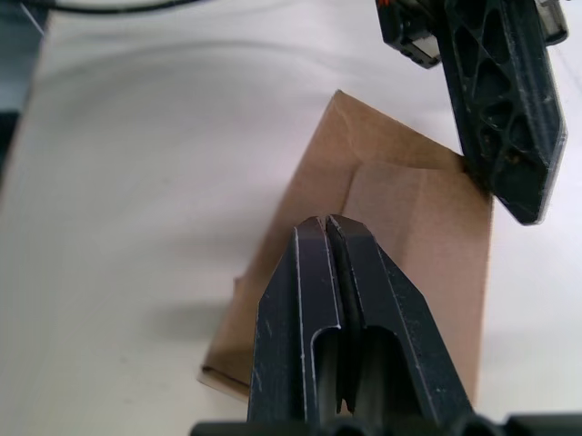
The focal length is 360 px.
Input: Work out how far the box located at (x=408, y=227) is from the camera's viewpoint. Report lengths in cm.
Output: The camera is 10.6 cm from the box located at (x=408, y=227).
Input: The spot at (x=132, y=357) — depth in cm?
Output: Looks like 13.3 cm.
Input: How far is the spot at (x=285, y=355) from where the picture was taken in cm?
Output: Roughly 5.7 cm from the viewpoint.
